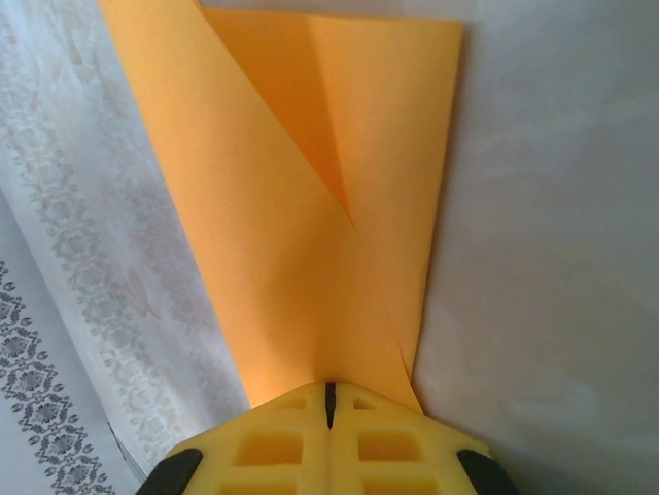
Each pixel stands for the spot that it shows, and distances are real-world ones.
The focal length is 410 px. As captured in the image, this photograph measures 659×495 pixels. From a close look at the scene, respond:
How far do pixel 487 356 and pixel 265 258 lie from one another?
51 mm

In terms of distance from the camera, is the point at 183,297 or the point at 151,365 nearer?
the point at 183,297

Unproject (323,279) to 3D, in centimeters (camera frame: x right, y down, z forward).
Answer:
(-0.1, 0.6, 8.2)

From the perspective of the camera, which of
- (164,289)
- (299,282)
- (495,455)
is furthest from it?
(164,289)

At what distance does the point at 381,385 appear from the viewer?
0.082 metres

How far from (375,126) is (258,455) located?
0.194 feet

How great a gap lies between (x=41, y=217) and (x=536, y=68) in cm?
43.5

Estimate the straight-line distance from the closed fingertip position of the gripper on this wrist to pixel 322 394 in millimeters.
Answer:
12

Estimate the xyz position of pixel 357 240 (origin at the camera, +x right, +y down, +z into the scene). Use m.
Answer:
(0.005, -0.002, 0.071)

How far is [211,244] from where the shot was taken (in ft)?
0.344

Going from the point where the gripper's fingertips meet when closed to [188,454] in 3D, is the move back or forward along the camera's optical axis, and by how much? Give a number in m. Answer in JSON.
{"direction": "back", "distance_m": 0.031}

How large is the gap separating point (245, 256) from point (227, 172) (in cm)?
2.0

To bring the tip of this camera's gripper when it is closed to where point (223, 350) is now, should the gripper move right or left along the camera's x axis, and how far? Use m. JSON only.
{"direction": "left", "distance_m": 0.038}

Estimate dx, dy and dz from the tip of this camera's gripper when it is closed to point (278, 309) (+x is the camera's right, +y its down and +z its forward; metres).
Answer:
(-0.013, -0.022, 0.002)

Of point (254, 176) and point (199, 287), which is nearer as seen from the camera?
point (254, 176)

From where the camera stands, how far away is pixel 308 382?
0.325 feet

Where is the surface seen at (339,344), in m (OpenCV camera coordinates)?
(0.002, 0.020, 0.086)

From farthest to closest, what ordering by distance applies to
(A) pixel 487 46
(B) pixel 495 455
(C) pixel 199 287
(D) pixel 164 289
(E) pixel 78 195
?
(E) pixel 78 195 → (D) pixel 164 289 → (C) pixel 199 287 → (B) pixel 495 455 → (A) pixel 487 46

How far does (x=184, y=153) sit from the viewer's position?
0.314 ft

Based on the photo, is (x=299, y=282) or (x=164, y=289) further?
(x=164, y=289)

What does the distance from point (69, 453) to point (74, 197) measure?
61.6cm

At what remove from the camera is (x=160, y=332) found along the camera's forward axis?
7.93 inches

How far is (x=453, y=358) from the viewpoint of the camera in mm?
66

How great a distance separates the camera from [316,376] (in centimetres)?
9.6

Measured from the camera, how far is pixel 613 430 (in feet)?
0.167

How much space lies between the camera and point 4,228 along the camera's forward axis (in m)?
0.604

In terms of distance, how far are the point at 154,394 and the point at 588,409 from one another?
27.8cm
